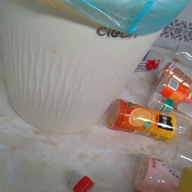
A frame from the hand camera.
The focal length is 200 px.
Query: With respect to the gripper, is the bin seen at x=65, y=73 located on the left or on the right?
Result: left
Query: depth of the bin seen at x=65, y=73
(Unit: centimetres) Leave out the unit.
Result: 24.7
